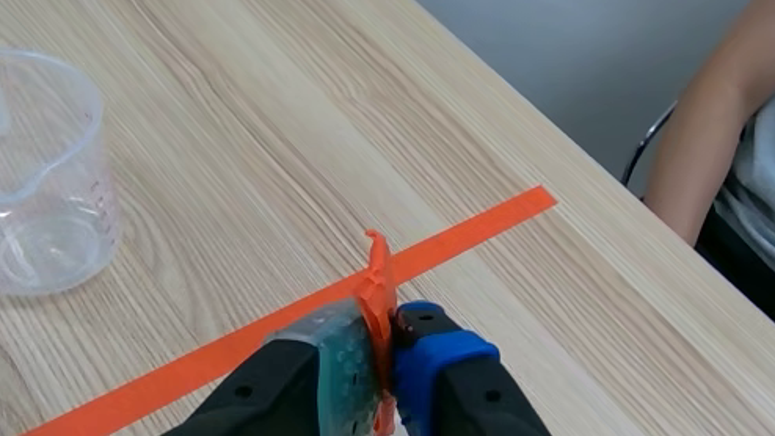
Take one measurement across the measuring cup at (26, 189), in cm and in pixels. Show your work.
True span ~ 11.2 cm
Edges: (26, 52), (26, 294)
Span in pixels = 294 - 52 = 242 px
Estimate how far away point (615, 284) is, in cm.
40.8
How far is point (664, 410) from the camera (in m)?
0.360
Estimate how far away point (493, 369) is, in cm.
9.9
